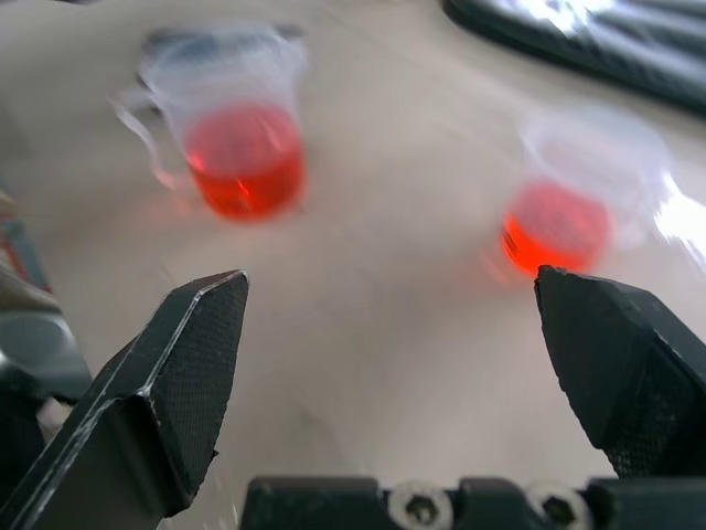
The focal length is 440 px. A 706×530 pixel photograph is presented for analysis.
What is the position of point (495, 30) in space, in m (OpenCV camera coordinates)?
(0.148, -0.235, 0.431)

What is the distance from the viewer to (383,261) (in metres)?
0.292

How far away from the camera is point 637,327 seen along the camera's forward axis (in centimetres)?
6.8

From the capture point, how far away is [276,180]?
301 mm

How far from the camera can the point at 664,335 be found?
6.5cm

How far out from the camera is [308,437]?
222 mm

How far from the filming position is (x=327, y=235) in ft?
1.001

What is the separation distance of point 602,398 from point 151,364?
0.243 ft

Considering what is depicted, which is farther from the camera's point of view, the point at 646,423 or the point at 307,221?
the point at 307,221

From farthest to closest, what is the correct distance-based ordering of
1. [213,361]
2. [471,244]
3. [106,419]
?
1. [471,244]
2. [213,361]
3. [106,419]

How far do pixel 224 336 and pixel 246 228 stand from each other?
0.233 meters

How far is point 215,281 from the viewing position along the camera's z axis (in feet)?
0.284

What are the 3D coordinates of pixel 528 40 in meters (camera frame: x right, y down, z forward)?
(0.174, -0.217, 0.415)

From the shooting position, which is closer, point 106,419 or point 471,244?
point 106,419

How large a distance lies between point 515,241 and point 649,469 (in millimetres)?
232

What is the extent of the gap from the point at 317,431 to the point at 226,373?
0.153 m

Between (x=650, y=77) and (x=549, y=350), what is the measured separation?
397 mm

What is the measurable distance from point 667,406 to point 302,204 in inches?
11.00

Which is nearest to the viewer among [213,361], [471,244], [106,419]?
[106,419]

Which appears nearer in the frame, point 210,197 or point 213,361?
point 213,361

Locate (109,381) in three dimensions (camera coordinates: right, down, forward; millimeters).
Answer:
(-33, 16, 60)

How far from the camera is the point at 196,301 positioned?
0.075 m

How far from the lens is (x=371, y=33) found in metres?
0.450
